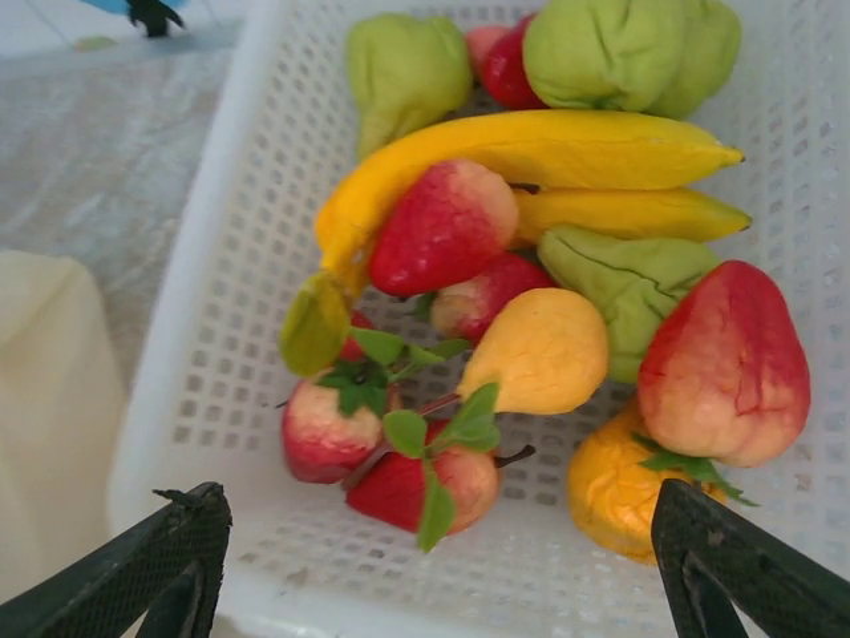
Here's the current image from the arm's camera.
<question>Which answer, left or right, is the true side of the gripper where the yellow pear at x=545, y=352 sits in the camera view?</question>
<answer>Right</answer>
<question>Splitting the photo into two halves along a vertical line through the gripper, is the banana at x=531, y=149 missing from the right or left part?</question>
<answer>Left</answer>
<question>If the gripper moved a little to the right in this view, would it get closer to the banana at x=531, y=149?</question>
<answer>Yes</answer>
